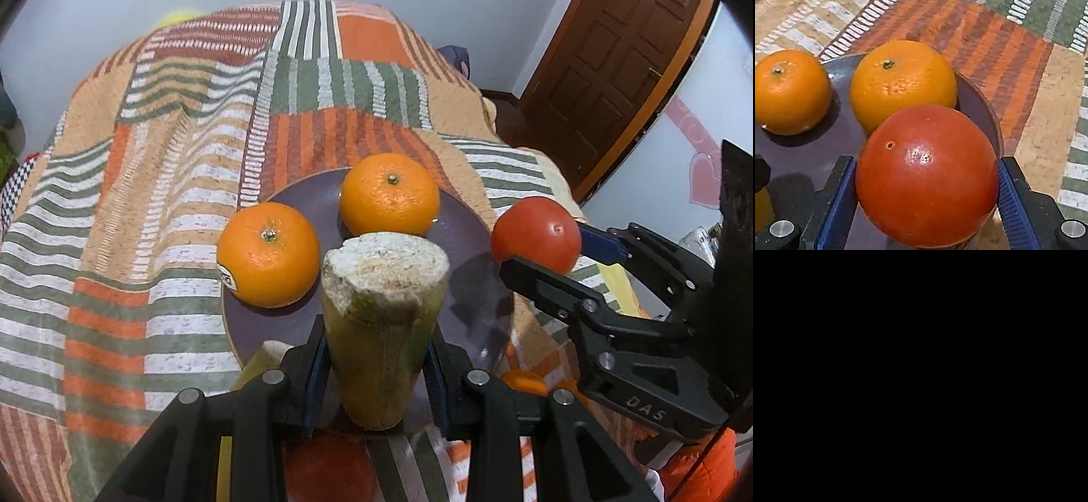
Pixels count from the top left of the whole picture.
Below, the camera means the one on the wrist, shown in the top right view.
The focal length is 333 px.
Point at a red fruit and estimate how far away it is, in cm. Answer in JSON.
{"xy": [926, 175], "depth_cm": 9.2}
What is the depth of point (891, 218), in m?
0.095
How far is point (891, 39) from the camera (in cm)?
28.7
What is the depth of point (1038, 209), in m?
0.083
